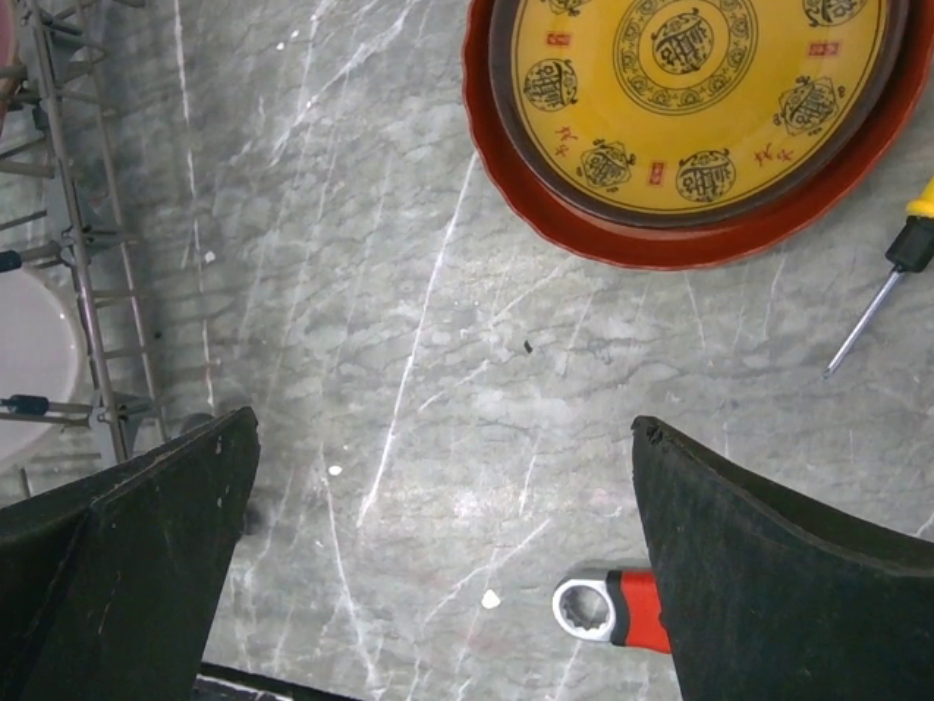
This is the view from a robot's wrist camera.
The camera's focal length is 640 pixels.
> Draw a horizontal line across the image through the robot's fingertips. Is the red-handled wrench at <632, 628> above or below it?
below
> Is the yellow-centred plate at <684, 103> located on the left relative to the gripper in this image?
no
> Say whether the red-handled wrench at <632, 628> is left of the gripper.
no
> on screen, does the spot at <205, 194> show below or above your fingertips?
above
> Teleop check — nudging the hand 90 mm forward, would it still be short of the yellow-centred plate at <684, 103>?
yes
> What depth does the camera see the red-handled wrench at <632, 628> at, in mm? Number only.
278
